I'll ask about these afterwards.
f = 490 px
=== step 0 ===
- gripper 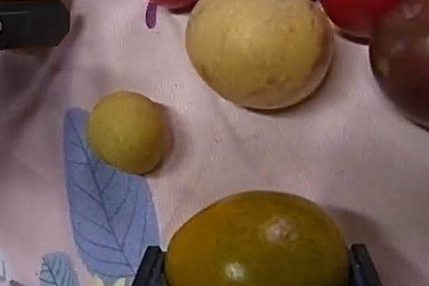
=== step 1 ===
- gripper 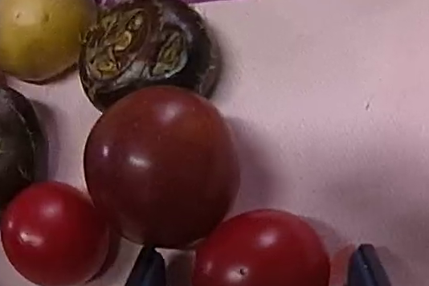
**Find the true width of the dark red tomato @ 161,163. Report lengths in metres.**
0.036 m

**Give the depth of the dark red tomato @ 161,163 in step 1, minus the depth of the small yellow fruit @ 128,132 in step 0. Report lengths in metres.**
-0.041 m

